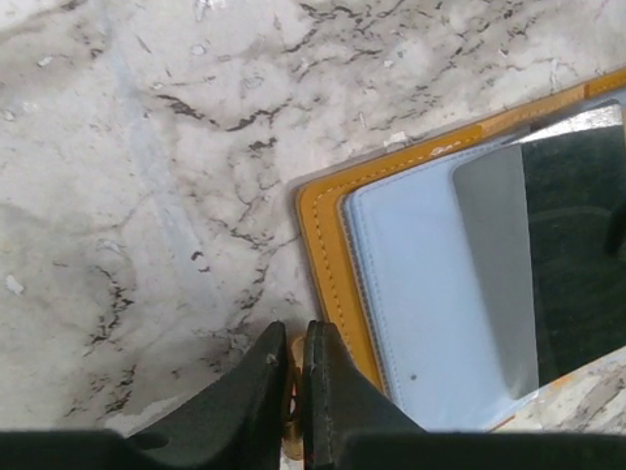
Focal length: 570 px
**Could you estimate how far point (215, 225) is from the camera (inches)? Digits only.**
5.4

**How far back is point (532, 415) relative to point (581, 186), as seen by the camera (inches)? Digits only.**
1.2

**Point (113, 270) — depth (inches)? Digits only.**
5.1

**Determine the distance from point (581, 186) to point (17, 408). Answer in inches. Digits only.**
6.6

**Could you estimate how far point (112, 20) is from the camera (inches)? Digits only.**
4.7

